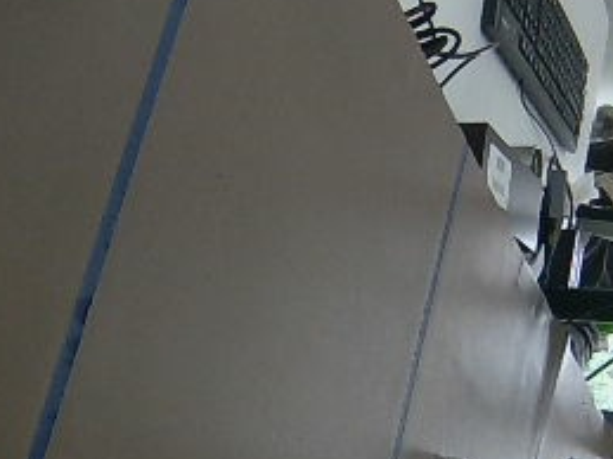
Tell me by how much the surface at (488, 275) is farther from the camera than the surface at (169, 358). Measure in centimetres.
Answer: Close to 46.5 cm.
Report the depth value at the surface at (218, 50). Measure in centimetres.
Answer: It's 54.2 cm away.
How much extra depth does the surface at (190, 443) have over the surface at (15, 31)? Measure in centimetres.
Answer: by 12.7 cm
